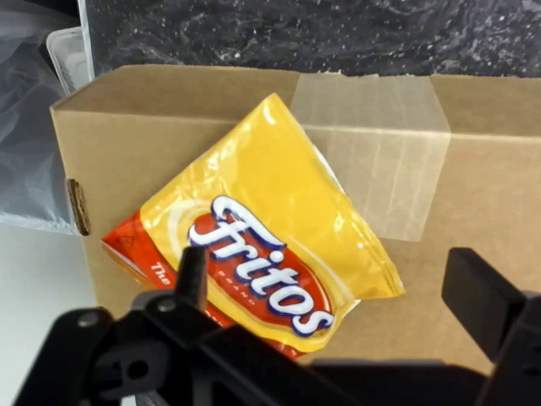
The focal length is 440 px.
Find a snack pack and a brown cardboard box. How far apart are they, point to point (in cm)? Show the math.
Snack pack: pixel (256, 204), depth ≈ 21.8 cm
Brown cardboard box: pixel (479, 162), depth ≈ 20.5 cm
Offset in the image plane ≈ 10.4 cm
Depth offset = 21.8 - 20.5 = 1.3 cm
Distance = √(offset in the image plane² + depth offset²) = √(10.4² + 1.3²) = 10.5 cm
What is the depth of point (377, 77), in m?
0.270
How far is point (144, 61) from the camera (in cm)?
29.7
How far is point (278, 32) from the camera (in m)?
0.273
